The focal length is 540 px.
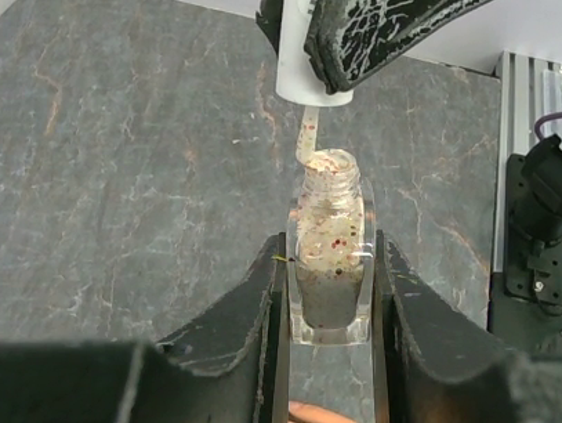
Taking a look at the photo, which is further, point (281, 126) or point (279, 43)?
point (281, 126)

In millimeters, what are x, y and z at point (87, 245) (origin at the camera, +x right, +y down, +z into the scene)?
(-199, 34, 588)

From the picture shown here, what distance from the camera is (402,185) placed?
64.4cm

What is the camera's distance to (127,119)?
0.683 meters

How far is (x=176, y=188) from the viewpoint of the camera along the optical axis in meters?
0.630

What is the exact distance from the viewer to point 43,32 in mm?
762

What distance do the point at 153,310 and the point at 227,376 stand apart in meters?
0.505

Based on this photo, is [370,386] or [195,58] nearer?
[370,386]

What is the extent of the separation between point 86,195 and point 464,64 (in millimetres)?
582

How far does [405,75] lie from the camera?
749 mm

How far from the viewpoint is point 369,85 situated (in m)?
0.735

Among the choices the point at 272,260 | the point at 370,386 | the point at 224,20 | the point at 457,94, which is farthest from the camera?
the point at 224,20

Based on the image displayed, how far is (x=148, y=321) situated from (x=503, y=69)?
595 mm

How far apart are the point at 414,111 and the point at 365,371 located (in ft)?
1.176

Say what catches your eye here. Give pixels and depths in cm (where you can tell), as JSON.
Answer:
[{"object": "white cap", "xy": [304, 25], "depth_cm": 10.0}, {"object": "clear glitter polish bottle", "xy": [333, 206]}]

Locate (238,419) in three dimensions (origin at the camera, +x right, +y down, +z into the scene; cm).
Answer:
(-0.6, 2.8, 7.5)

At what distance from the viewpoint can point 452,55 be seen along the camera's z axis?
0.813 meters

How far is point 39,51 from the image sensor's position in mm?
741
